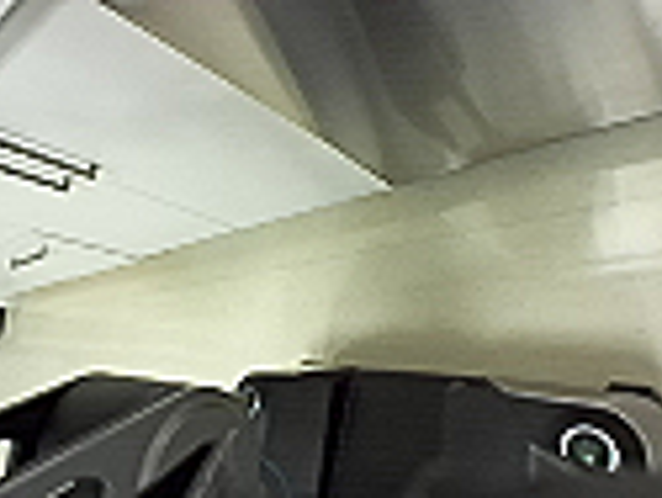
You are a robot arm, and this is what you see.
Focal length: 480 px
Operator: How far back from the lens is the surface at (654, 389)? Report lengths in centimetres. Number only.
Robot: 68.6
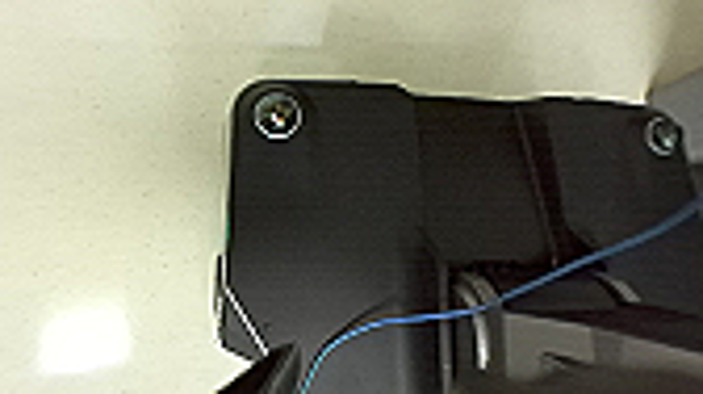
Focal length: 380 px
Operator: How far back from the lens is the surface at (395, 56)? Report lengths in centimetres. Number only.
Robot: 80.3
